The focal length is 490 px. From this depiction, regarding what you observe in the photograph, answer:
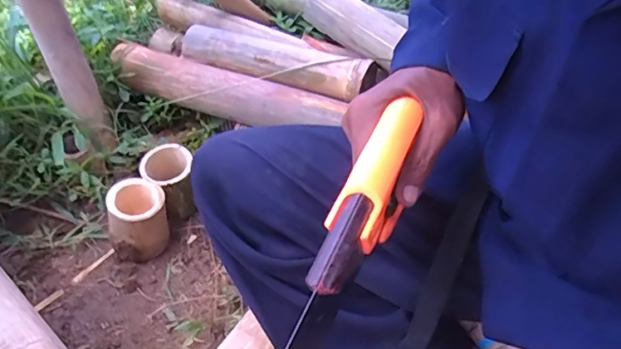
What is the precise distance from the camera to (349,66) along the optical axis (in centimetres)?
76.7

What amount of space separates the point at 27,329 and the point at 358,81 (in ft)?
1.761

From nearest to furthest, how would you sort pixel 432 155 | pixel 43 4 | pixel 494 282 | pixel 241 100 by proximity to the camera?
pixel 432 155 → pixel 494 282 → pixel 43 4 → pixel 241 100

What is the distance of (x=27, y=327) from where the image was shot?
0.484 m

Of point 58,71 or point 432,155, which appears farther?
point 58,71

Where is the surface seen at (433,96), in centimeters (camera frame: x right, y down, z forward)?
(8.6, -5.4, 34.5)

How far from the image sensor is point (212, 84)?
815 millimetres

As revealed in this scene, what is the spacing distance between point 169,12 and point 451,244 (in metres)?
0.719

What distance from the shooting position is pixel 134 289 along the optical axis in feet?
2.350

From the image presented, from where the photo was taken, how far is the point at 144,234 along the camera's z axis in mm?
712

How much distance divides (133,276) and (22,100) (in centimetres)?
33.2

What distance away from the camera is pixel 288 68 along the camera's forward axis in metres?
0.795

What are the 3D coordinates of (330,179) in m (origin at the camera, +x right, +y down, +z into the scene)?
(0.020, 0.006, 0.508)

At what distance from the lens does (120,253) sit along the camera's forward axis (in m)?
0.736

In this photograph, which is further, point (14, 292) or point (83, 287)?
point (83, 287)

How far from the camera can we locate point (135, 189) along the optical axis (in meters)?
0.742

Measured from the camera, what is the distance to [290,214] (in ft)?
1.687

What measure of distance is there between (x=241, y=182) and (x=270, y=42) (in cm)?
39.0

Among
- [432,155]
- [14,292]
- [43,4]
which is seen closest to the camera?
[432,155]

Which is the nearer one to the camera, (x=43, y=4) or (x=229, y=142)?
(x=229, y=142)

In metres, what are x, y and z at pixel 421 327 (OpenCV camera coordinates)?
(0.108, 0.149, 0.482)

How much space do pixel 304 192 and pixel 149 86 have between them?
45.5 centimetres

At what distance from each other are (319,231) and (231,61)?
43.6 cm
